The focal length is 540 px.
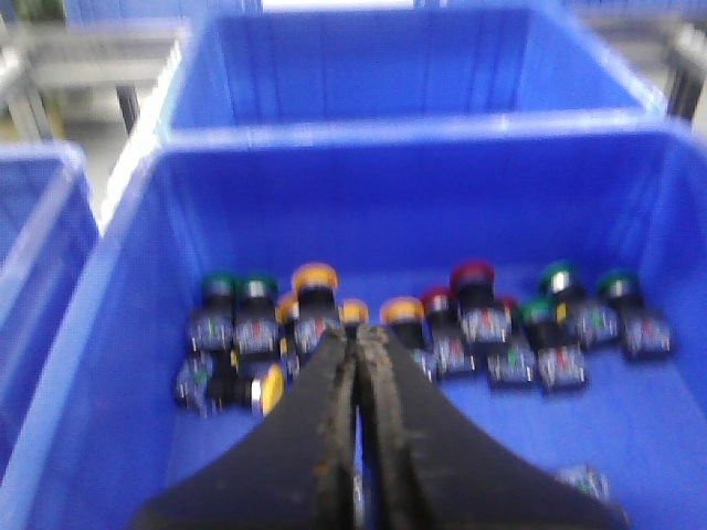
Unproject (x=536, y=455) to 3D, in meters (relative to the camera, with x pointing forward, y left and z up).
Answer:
(0.392, -0.131, -0.155)

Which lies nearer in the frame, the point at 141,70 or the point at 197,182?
the point at 197,182

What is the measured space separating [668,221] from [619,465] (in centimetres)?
19.5

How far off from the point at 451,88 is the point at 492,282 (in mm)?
376

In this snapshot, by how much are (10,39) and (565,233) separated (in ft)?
3.29

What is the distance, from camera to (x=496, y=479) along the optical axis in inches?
2.60

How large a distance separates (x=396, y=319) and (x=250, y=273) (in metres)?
0.14

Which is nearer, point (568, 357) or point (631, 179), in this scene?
point (568, 357)

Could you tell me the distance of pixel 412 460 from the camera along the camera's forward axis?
7.1 cm

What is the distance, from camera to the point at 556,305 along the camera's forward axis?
1.530ft

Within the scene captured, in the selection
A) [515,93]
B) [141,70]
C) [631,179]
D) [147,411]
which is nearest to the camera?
[147,411]

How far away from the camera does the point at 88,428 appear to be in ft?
0.89

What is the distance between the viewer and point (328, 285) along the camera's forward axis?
44.2 centimetres

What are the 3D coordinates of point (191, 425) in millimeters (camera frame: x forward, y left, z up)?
(405, 121, -138)

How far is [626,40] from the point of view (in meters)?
1.06

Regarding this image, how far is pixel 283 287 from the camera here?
20.02 inches

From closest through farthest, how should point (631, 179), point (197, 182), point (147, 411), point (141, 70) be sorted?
point (147, 411) < point (197, 182) < point (631, 179) < point (141, 70)

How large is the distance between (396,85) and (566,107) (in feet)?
0.75

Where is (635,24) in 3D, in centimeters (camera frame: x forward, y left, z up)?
(105.0, -54.1, 41.5)

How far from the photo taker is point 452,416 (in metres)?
0.09

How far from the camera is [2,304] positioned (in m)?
0.29

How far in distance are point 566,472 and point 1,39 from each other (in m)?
1.11

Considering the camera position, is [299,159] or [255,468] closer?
[255,468]
